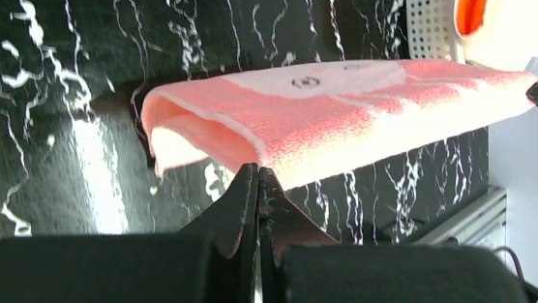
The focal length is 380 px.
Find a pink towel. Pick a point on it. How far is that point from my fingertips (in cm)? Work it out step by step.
Where the fingertips would meet: pixel (258, 173), depth ≈ 14.9 cm
Pink towel: pixel (314, 121), depth ≈ 18.1 cm
Forward = object depth - fingertip depth = 18.1 - 14.9 = 3.2 cm
Right of the fingertips ≈ 2.6 cm
Down from the fingertips ≈ -2.1 cm
Distance = √(forward² + right² + down²) = √(3.2² + 2.6² + (-2.1)²) = 4.6 cm
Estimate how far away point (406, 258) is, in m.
0.033
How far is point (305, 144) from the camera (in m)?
0.167
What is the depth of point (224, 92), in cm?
25.3
